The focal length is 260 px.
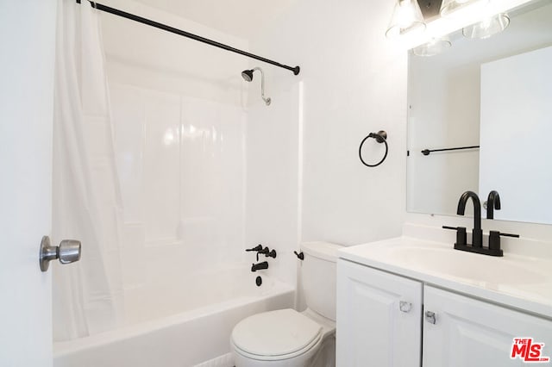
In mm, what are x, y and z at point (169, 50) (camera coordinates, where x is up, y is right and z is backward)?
(1179, -943, -2277)

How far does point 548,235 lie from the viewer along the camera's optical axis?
0.89 m

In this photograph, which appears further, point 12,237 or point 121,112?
point 121,112

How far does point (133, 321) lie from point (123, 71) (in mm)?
1917

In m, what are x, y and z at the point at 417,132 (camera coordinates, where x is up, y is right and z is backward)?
(0.26, 0.71, -1.28)

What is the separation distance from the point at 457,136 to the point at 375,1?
88 centimetres

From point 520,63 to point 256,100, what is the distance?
6.26 feet

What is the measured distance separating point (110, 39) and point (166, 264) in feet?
6.17

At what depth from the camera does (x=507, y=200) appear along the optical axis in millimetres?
1013

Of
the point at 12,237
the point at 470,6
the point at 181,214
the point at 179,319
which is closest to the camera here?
the point at 12,237

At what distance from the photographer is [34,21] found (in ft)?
1.62

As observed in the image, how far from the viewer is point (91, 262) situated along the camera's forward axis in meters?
1.36

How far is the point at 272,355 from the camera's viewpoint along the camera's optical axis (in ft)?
3.67

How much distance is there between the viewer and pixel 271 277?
2.15 meters

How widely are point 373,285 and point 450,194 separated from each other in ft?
2.04

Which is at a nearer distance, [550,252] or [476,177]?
[550,252]

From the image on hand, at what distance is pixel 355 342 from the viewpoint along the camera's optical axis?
94 centimetres

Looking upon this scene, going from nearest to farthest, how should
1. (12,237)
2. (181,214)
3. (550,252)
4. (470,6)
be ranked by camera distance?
1. (12,237)
2. (550,252)
3. (470,6)
4. (181,214)

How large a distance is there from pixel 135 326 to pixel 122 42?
2079mm

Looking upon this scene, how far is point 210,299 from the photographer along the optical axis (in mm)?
2281

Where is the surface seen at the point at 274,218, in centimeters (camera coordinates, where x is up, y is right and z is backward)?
(-30, -1, -219)

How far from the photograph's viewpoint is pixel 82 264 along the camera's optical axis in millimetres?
1346
